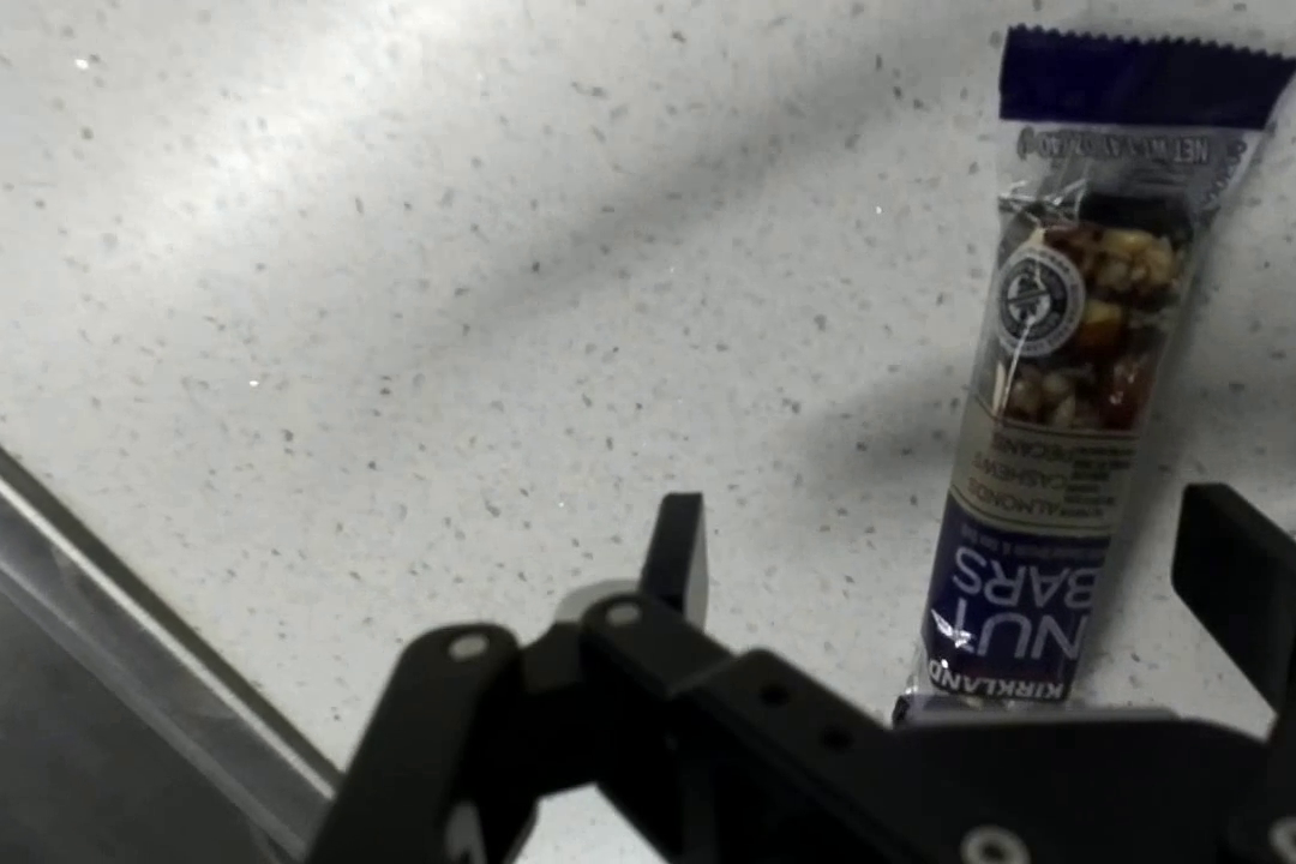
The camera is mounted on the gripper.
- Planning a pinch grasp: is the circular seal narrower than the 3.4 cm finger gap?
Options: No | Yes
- Yes
